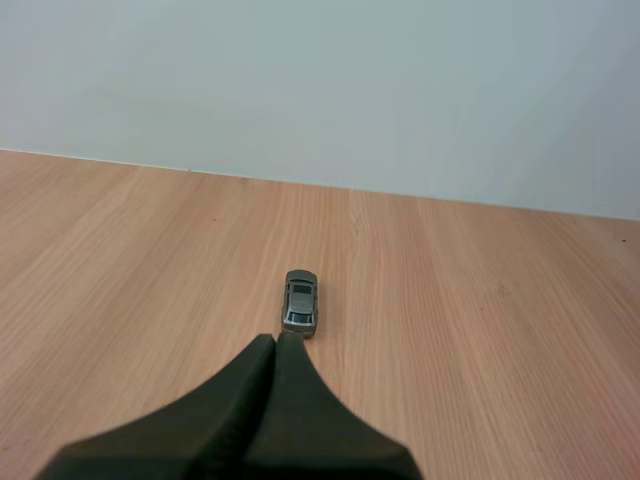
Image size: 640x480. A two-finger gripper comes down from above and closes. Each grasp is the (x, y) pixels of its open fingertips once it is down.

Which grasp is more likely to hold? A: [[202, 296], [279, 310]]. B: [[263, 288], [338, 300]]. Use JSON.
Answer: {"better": "B", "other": "finger_hits_object"}

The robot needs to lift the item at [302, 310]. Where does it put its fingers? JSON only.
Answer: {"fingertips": [[270, 304], [329, 307]]}

